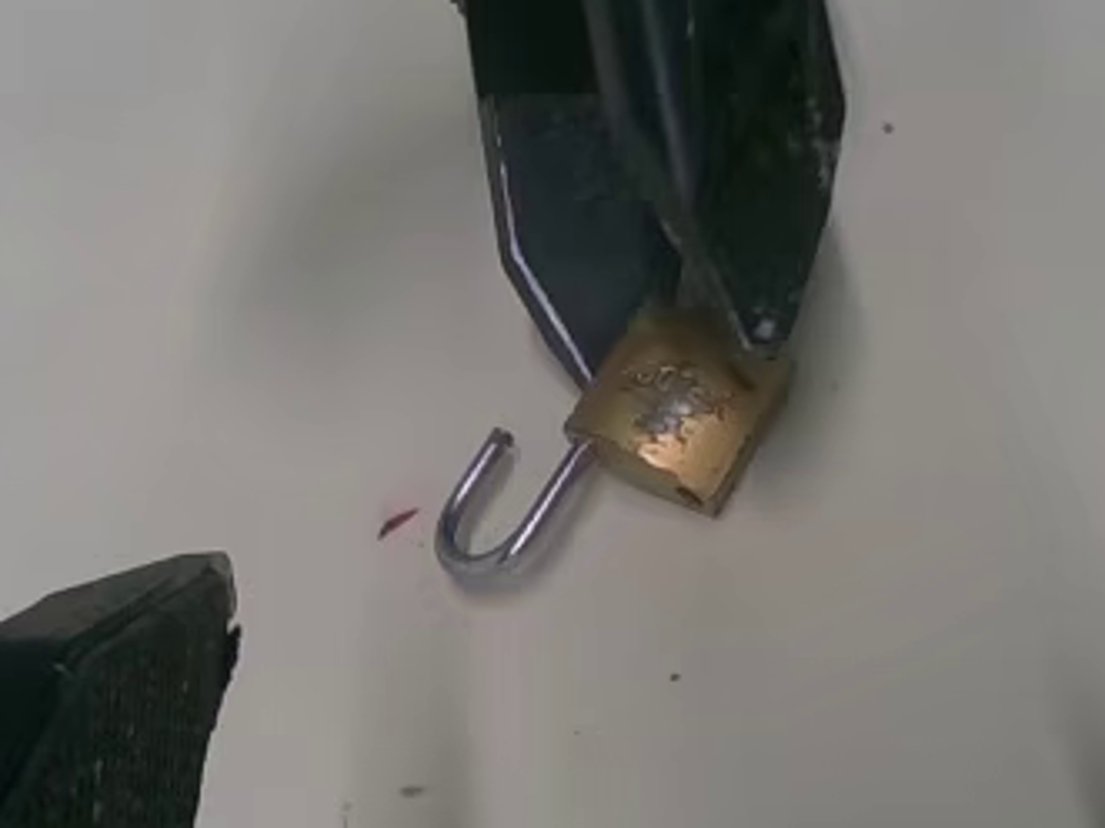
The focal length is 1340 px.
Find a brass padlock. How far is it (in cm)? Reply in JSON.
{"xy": [676, 415], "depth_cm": 16.6}
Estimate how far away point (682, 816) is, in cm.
14.5
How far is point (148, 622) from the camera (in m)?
0.087
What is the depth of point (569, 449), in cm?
17.5
